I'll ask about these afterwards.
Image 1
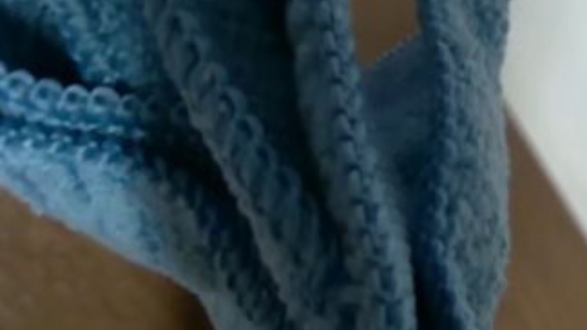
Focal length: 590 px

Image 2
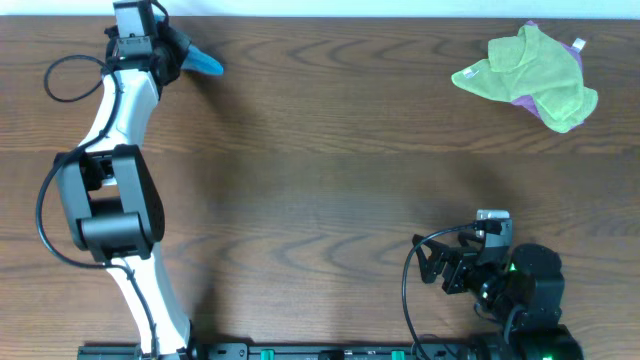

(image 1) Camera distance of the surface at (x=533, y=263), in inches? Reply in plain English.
Approximately 10.5 in.
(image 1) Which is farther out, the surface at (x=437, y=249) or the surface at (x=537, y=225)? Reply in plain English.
Farther: the surface at (x=537, y=225)
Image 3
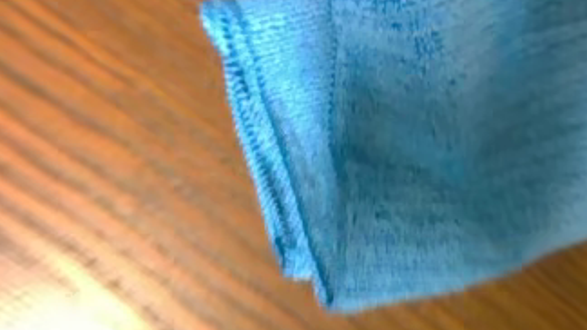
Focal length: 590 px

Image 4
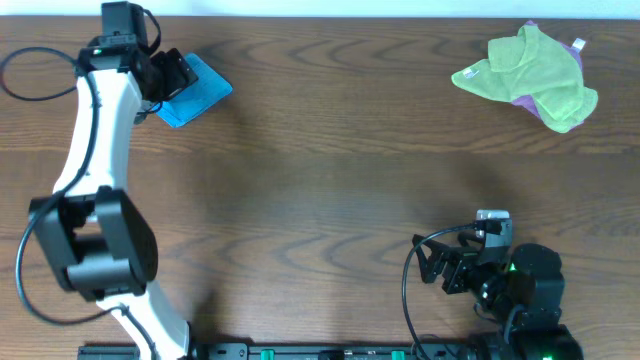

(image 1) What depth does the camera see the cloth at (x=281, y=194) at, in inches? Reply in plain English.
3.2 in from the camera.
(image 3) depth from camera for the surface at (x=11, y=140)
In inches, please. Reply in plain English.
9.2 in.
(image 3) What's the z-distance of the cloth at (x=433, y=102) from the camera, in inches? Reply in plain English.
The depth is 7.9 in.
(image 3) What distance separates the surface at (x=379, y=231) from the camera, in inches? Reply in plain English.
Maybe 7.5 in.
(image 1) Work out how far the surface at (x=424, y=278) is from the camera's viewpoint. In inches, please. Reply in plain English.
It's 3.1 in away.
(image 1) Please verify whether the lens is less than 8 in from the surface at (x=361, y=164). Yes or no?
yes
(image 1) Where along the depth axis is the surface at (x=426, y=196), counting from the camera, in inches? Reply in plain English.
3.4 in or so.
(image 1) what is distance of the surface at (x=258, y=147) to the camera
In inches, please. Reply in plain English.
Approximately 3.3 in.
